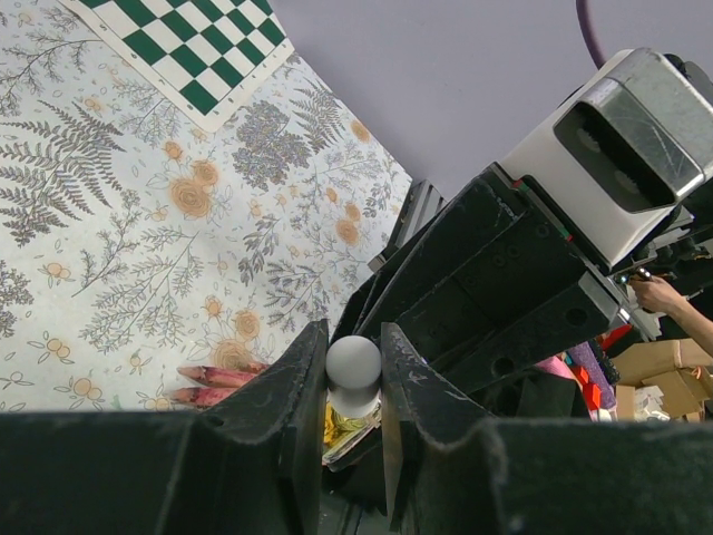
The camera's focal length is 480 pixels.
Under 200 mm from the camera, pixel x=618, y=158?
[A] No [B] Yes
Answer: [B]
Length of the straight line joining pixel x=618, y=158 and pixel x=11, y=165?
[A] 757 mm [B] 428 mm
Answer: [B]
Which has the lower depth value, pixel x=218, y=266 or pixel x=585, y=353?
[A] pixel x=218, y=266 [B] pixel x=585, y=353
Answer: [A]
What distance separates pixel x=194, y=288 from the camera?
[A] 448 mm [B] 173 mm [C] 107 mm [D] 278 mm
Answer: [A]
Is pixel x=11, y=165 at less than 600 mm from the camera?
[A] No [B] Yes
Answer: [B]
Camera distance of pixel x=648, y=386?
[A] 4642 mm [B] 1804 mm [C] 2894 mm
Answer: [C]
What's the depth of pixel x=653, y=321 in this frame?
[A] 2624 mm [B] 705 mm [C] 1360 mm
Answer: [C]
